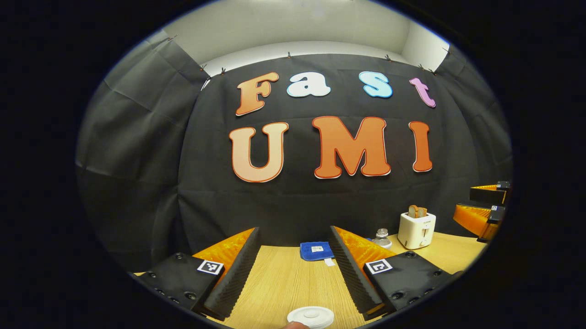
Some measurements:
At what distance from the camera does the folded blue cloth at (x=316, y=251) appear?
556 mm

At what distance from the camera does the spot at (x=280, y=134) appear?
685 mm

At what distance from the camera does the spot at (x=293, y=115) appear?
689 mm

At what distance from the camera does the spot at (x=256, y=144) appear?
710 mm

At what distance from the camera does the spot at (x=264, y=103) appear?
725 mm

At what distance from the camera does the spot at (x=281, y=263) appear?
496 mm

